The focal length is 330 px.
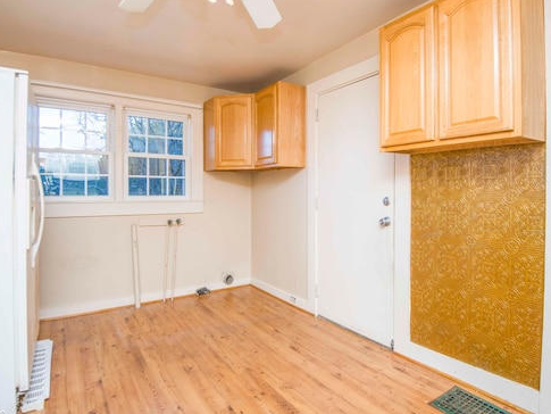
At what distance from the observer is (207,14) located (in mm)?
2236

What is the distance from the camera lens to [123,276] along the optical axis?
3.38 meters

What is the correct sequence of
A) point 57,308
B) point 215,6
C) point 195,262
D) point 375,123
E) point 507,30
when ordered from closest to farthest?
point 507,30 → point 215,6 → point 375,123 → point 57,308 → point 195,262

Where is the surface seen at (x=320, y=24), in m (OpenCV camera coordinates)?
(0.33, -1.34, 2.41)

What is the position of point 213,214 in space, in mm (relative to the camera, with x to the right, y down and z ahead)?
(-738, 82, 3899)

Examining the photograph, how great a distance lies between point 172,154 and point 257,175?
1.02 meters

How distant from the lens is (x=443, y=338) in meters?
2.16

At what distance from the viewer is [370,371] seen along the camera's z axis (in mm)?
2208

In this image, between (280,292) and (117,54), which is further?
(280,292)

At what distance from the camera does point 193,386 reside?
204 centimetres

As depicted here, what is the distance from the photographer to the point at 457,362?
2094mm

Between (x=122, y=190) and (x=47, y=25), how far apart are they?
5.01 feet

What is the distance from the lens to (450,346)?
2.13 m

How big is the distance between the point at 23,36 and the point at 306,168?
256 centimetres

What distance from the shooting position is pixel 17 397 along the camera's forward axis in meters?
1.78

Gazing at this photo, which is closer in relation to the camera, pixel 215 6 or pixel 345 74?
pixel 215 6

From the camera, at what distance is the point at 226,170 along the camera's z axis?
11.7 ft

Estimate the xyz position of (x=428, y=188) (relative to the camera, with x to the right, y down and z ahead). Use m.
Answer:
(1.00, -0.13, 2.20)

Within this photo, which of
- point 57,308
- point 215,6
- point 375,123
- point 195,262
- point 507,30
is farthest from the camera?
point 195,262

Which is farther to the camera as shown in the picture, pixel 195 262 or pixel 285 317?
pixel 195 262

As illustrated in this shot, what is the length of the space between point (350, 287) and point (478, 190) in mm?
1283

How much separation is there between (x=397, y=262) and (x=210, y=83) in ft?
8.93

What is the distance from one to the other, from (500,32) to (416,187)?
988 millimetres
